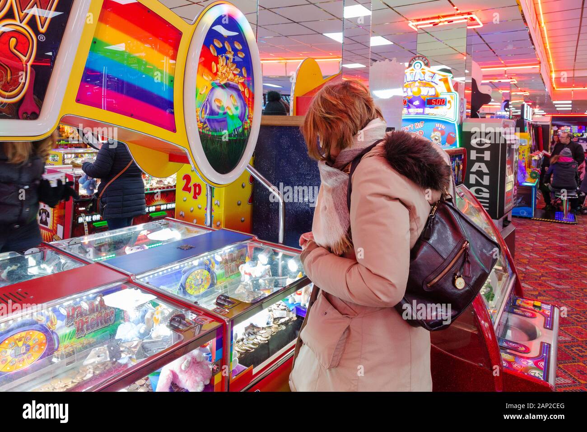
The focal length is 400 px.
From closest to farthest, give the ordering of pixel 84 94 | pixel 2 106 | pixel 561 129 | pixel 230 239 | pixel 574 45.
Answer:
pixel 2 106 → pixel 84 94 → pixel 230 239 → pixel 574 45 → pixel 561 129

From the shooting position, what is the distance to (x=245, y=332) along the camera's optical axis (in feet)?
6.05

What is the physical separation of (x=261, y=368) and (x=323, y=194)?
31.7 inches

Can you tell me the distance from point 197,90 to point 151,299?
0.75 metres

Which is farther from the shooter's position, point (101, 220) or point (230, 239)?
point (101, 220)

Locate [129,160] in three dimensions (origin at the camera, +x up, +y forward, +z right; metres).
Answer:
(0.43, 3.13, -1.28)

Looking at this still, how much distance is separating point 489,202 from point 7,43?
12.7 ft

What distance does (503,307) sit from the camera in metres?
2.25

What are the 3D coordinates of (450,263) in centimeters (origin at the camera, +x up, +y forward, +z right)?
(-14, 114, 45)

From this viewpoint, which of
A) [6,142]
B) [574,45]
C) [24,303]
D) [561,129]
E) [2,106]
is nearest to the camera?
[2,106]

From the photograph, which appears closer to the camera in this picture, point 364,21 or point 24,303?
point 24,303

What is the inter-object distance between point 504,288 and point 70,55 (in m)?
2.52

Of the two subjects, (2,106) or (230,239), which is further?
(230,239)

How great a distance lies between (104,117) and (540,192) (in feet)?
40.2

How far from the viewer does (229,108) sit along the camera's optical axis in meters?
1.53

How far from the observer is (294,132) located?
2.41m

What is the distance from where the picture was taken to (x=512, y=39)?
8125mm

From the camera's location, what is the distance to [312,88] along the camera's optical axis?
3004 millimetres

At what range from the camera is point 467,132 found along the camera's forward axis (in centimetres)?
414

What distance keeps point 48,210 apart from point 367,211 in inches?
167

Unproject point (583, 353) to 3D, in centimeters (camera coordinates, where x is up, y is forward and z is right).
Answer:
(-103, 301, 217)

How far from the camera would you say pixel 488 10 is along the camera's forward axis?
6.38 metres
